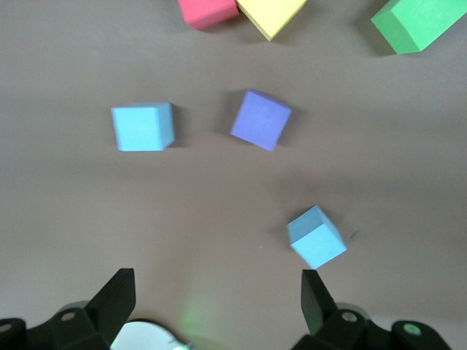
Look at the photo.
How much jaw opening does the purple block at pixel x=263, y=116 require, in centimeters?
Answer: My estimate is 6.1cm.
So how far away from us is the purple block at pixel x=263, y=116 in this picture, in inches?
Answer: Roughly 14.3in.
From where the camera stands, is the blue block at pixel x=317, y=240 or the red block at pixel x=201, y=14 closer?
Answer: It looks like the red block is nearer.
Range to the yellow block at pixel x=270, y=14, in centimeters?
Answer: Around 32.4cm.
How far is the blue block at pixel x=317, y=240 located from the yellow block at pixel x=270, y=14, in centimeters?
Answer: approx 30.9cm
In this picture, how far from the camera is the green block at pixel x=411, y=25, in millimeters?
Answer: Maybe 317mm.
